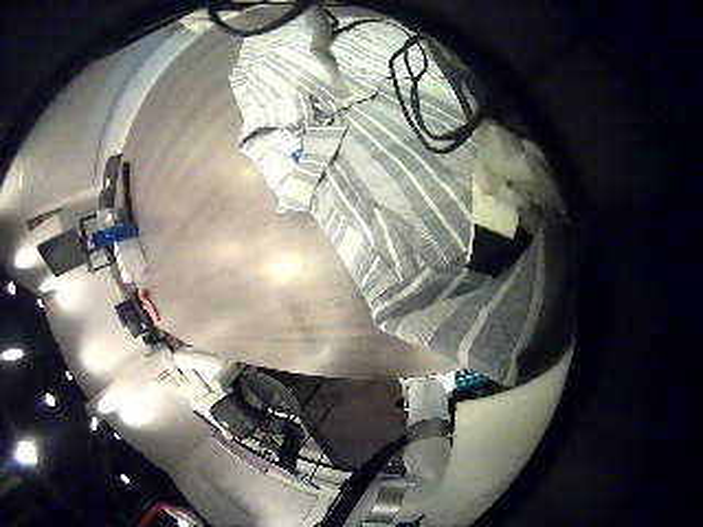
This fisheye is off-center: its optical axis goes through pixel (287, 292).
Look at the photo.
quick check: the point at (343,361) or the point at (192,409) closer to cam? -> point at (343,361)
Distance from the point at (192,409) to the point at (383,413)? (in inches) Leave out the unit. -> 169.7
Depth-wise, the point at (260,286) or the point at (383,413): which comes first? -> point at (260,286)
